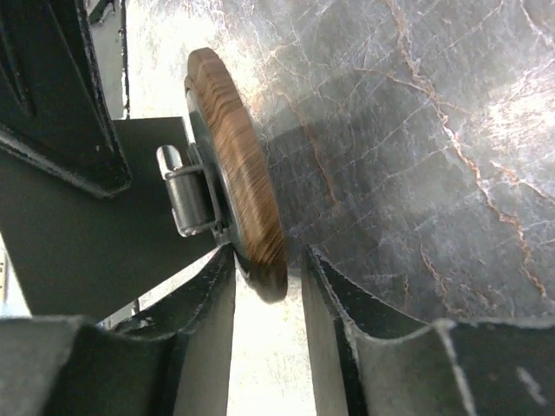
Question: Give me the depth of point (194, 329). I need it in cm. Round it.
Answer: Estimated at 7 centimeters.

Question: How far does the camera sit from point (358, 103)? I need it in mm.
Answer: Approximately 140 millimeters.

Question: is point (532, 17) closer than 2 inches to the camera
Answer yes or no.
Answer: no

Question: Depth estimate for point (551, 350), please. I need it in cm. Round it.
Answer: Depth: 3 centimeters.

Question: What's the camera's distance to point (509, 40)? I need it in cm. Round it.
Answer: Maybe 11 centimeters.

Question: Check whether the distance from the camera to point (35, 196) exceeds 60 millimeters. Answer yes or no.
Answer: yes

